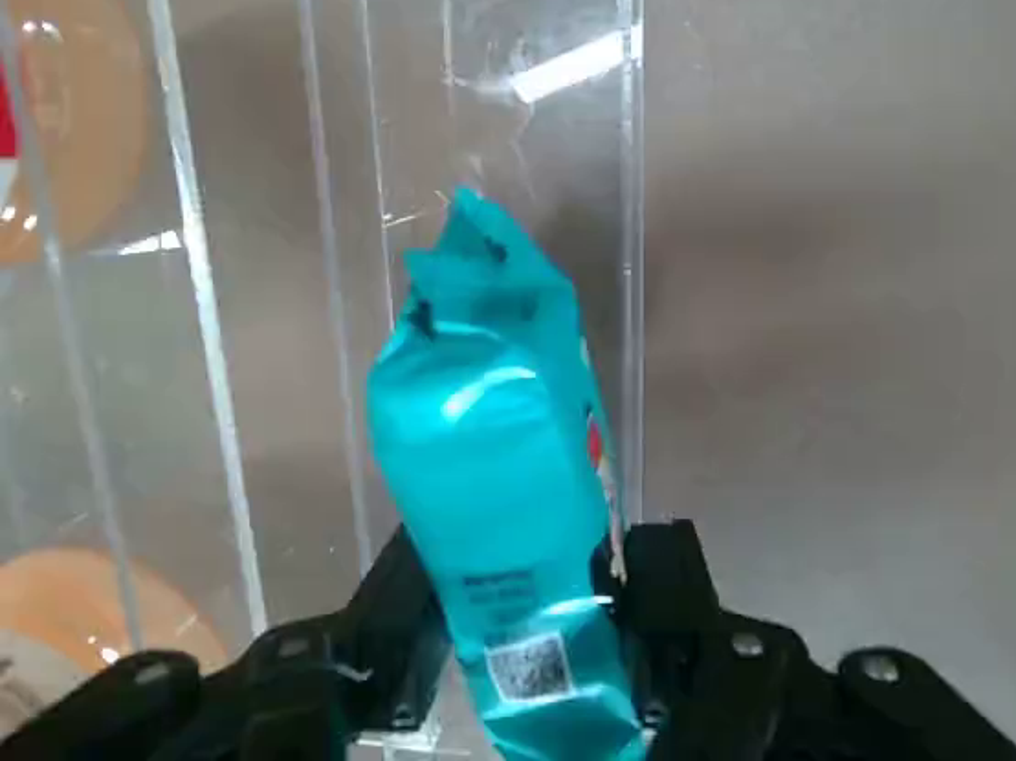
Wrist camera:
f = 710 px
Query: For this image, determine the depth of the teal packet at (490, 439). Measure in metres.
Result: 0.099
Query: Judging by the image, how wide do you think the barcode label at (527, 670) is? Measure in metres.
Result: 0.012
